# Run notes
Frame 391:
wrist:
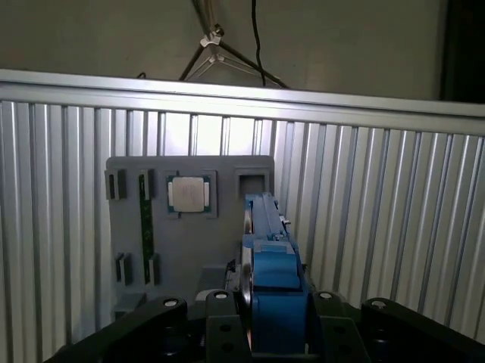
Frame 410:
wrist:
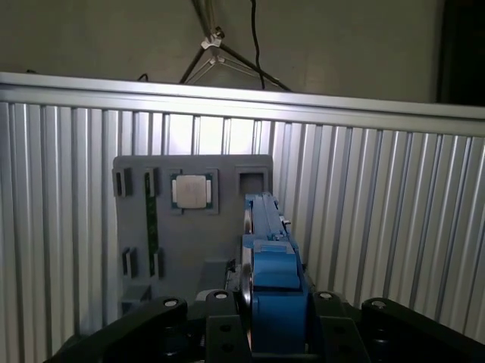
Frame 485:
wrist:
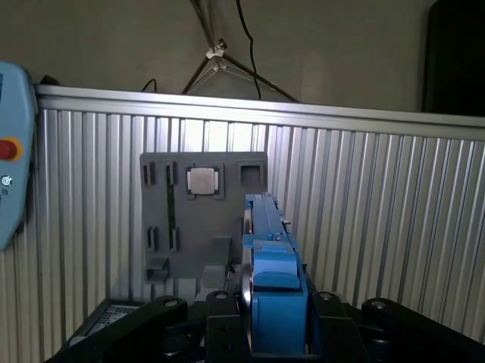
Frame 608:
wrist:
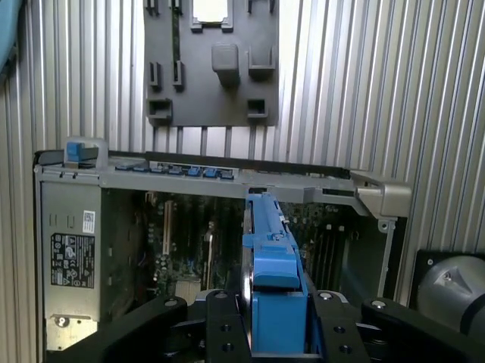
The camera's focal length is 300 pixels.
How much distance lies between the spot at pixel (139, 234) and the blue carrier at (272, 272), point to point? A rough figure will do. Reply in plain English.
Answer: The direct distance between the spot at pixel (139, 234) and the blue carrier at (272, 272) works out to 390 mm.
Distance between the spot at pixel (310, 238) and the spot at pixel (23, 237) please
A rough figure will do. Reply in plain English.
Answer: Between the spot at pixel (310, 238) and the spot at pixel (23, 237), the distance is 494 mm.
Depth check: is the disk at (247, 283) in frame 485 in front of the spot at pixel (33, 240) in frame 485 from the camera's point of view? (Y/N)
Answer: Y
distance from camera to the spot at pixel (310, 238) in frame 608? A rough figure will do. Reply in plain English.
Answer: The camera's distance to the spot at pixel (310, 238) in frame 608 comes out to 495 mm.
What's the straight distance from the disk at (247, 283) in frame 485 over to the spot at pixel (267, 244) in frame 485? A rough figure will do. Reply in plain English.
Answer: The direct distance between the disk at (247, 283) in frame 485 and the spot at pixel (267, 244) in frame 485 works out to 19 mm.
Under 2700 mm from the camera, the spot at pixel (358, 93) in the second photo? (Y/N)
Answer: Y
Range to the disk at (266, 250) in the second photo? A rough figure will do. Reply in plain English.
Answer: The scene depth at the disk at (266, 250) in the second photo is 129 mm.
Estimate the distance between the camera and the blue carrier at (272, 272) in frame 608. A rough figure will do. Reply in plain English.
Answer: Judging by eye, the blue carrier at (272, 272) in frame 608 is 118 mm from the camera.
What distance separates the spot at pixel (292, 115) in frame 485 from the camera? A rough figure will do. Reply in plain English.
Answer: Seen from the camera, the spot at pixel (292, 115) in frame 485 lies at a depth of 494 mm.
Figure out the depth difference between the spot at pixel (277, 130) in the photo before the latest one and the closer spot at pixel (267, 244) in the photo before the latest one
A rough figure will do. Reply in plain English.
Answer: The depth of the spot at pixel (277, 130) in the photo before the latest one exceeds that of the spot at pixel (267, 244) in the photo before the latest one by 360 mm.
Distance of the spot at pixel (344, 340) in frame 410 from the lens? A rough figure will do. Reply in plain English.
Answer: Seen from the camera, the spot at pixel (344, 340) in frame 410 lies at a depth of 84 mm.
